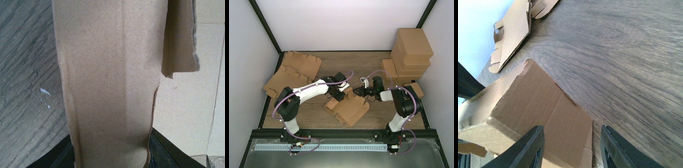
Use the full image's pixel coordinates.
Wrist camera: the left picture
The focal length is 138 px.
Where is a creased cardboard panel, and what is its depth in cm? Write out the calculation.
Position in the image: (109, 87)
Edge pixels: (62, 84), (159, 84)
Size in the image = 159 - 62 = 97 px
Actual size: about 4.8 cm
Depth = focal length * actual size / size in the image = 138 * 4.8 / 97 = 6.8 cm
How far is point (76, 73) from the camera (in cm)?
6.4
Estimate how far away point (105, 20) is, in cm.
6.1
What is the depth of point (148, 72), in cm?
6.8
